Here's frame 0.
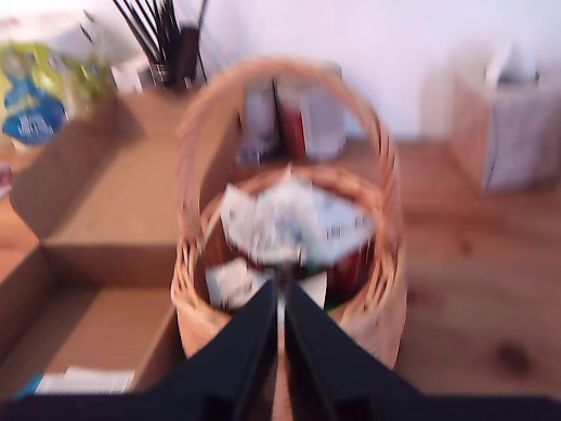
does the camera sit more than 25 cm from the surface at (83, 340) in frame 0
Yes.
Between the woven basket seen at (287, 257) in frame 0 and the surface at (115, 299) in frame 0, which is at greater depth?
The surface at (115, 299) in frame 0.
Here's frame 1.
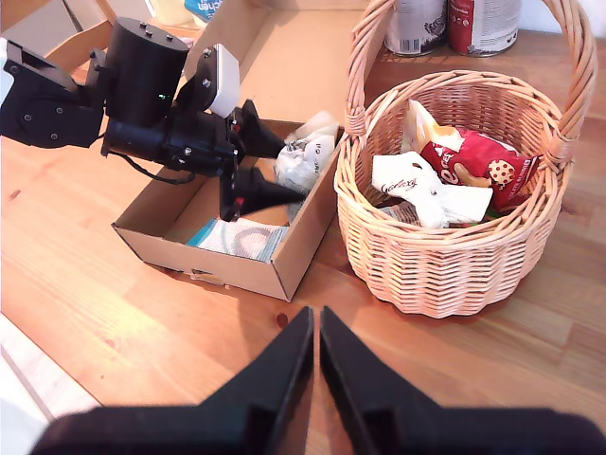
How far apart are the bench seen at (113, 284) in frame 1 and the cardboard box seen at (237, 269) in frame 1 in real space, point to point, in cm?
About 17 cm.
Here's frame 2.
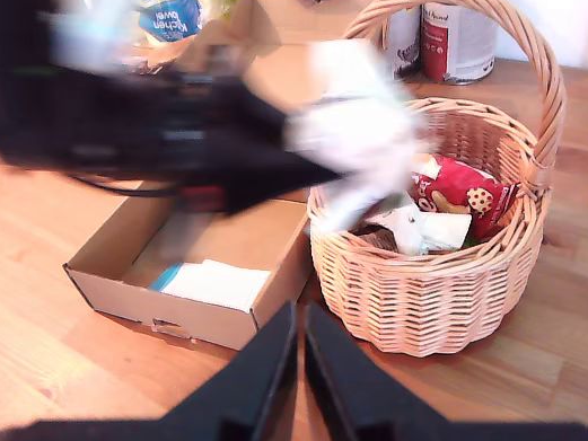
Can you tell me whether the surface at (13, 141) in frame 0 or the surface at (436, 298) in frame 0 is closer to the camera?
The surface at (436, 298) in frame 0.
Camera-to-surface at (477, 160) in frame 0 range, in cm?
About 62 cm.
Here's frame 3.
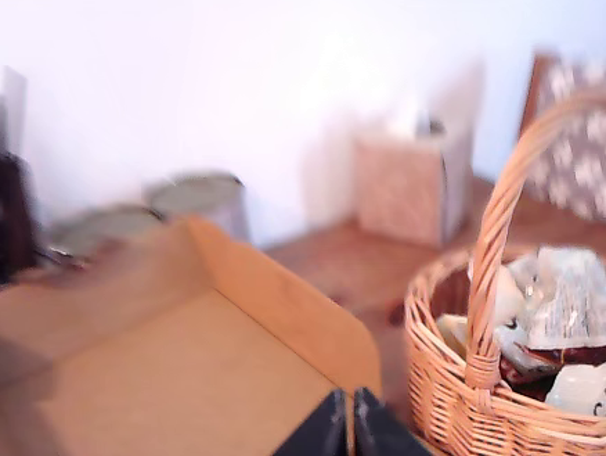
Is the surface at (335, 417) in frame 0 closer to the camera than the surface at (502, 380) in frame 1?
Yes.
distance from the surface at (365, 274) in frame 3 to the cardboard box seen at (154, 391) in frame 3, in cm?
About 32 cm.
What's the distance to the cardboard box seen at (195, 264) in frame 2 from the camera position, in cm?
About 53 cm.
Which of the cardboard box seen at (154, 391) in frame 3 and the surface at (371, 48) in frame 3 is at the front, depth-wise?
The cardboard box seen at (154, 391) in frame 3.
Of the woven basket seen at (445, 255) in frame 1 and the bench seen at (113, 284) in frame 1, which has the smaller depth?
The woven basket.
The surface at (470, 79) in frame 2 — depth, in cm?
About 70 cm.
